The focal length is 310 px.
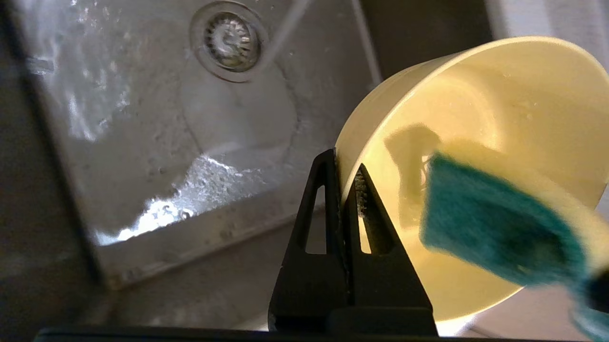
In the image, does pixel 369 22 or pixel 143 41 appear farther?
pixel 369 22

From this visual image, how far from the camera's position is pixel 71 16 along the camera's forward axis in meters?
0.351

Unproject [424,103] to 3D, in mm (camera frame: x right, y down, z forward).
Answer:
(63, -38, 164)

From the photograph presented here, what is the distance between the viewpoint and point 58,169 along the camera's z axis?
1.100ft

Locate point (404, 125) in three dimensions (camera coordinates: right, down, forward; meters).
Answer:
(0.054, -0.027, 0.169)

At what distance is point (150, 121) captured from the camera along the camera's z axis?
15.06 inches

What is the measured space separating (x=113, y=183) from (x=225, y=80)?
19.4 cm

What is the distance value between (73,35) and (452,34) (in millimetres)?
469

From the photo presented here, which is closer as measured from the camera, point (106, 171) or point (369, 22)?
point (106, 171)

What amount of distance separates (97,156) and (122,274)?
14.0 centimetres

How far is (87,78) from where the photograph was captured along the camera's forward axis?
0.356m

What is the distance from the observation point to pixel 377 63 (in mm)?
532

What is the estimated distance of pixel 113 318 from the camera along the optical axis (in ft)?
0.979

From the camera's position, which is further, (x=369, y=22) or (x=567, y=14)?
(x=369, y=22)

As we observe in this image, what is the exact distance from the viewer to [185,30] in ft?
1.335

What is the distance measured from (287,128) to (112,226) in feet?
0.853

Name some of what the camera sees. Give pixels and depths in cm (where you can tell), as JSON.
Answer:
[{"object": "bowl", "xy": [505, 109]}, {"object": "drain strainer", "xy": [231, 41], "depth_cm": 43.4}]

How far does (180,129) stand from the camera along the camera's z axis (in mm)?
397
